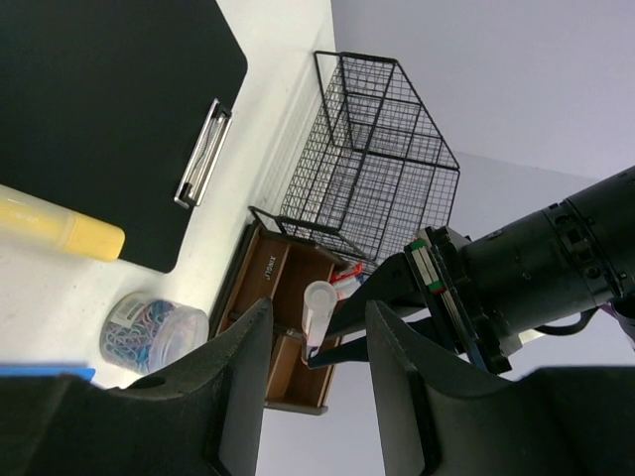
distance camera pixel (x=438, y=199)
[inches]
The camera sees pixel (x=438, y=199) at a depth of 29.1 in.
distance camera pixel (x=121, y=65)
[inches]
The camera sees pixel (x=121, y=65) at a depth of 9.5 in.
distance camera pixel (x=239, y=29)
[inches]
The camera sees pixel (x=239, y=29) at a depth of 14.0 in.
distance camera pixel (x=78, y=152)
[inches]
The camera sees pixel (x=78, y=152) at a depth of 9.0 in.
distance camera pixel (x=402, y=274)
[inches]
The camera sees pixel (x=402, y=274) at a depth of 8.2 in.
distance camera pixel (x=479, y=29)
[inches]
The camera sees pixel (x=479, y=29) at a depth of 22.3 in.
